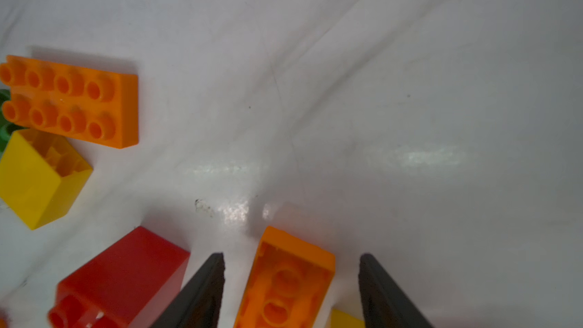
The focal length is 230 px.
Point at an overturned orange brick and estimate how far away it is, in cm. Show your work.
Pixel: (287, 299)
Edges: (245, 289), (318, 312)
Span in the image = √((318 − 245)² + (312 − 289)²) = 77 px
Real span ≈ 3.2 cm
Depth = focal length × real span ÷ span in the image = 230 × 3.2 ÷ 77 = 9.6 cm
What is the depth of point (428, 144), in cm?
8.8
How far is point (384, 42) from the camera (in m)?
0.085
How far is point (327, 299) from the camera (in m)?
0.109
